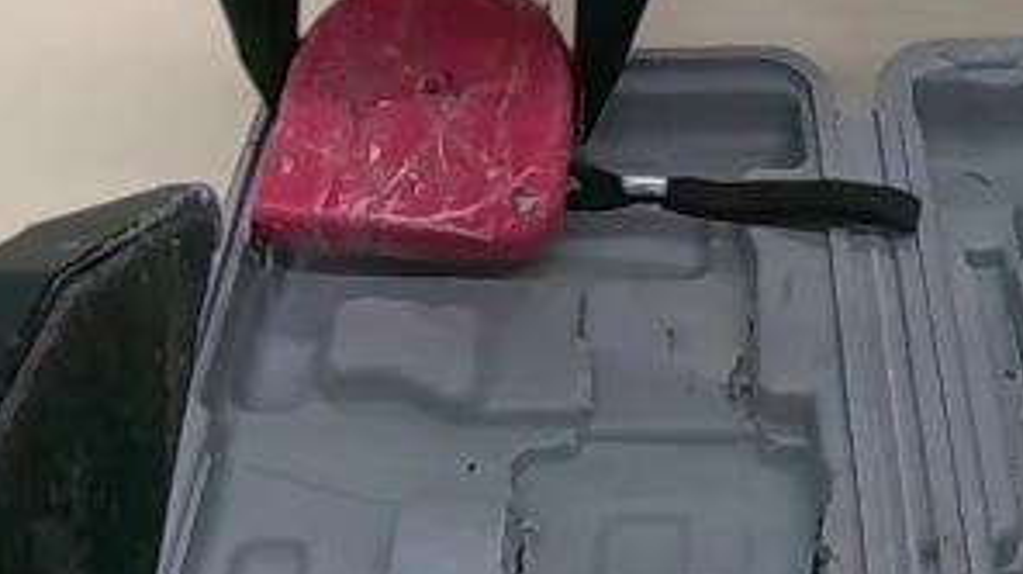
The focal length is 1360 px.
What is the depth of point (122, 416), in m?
0.08
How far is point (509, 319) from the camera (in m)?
0.25
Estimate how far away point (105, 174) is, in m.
0.30
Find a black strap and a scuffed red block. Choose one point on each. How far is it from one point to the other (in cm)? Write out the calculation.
Black strap: pixel (810, 205), depth ≈ 25.0 cm
Scuffed red block: pixel (423, 119), depth ≈ 25.3 cm
Offset across the image ≈ 7.3 cm
Depth offset = 25.3 − 25.0 = 0.3 cm
Straight-line distance = √(offset across the image² + depth offset²) = √(7.3² + 0.3²) = 7.3 cm
